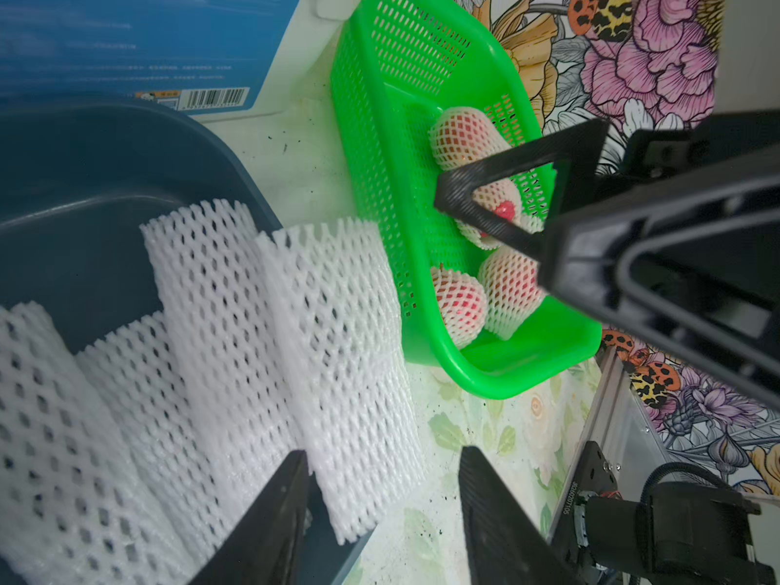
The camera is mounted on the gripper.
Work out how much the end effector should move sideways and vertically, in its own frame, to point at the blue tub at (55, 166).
Go 16.7 centimetres left and 6.2 centimetres up.
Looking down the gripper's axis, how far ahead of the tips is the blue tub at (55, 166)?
Still 11.0 centimetres.
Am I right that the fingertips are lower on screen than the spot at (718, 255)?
Yes.
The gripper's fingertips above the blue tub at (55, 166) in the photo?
No.
